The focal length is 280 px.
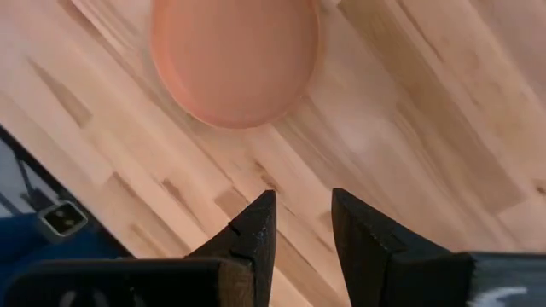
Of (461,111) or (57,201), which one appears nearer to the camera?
(461,111)

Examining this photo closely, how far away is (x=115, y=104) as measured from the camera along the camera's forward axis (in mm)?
360

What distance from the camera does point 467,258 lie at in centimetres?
4.1

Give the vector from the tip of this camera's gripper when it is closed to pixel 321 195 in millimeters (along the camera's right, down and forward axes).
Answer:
(43, 33, 235)

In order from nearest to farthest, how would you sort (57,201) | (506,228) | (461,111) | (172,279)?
(172,279) → (461,111) → (506,228) → (57,201)

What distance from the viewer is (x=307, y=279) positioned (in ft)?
1.27

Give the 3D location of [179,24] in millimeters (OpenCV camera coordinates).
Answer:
(-111, -147, 311)

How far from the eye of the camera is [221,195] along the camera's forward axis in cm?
37.2

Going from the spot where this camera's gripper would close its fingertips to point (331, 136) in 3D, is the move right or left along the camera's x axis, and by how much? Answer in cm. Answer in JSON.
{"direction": "right", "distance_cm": 5.1}

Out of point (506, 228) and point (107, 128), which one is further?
point (107, 128)

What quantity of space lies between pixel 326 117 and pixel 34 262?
0.42m

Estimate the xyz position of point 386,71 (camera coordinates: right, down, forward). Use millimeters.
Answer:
(112, -86, 286)

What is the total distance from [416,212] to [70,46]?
475mm

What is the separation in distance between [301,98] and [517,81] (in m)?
0.21

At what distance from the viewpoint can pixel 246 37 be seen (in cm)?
30.2

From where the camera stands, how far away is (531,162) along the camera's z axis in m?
0.29

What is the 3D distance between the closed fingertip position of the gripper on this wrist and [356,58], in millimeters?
226

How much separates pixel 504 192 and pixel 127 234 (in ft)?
1.66

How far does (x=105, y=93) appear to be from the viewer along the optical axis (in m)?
0.36

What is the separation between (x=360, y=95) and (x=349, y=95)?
12mm

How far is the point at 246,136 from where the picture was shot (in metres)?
0.34

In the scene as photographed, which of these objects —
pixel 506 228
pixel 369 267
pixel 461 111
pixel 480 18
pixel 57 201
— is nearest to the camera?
pixel 369 267

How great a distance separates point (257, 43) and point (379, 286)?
28.6cm

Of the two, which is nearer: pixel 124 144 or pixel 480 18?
pixel 480 18

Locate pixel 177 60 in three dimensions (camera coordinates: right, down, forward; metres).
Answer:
(-0.119, -0.111, 0.325)

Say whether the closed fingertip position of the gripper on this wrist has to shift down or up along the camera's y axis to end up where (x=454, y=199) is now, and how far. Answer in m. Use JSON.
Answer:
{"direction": "down", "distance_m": 0.033}

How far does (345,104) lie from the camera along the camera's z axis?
0.999ft
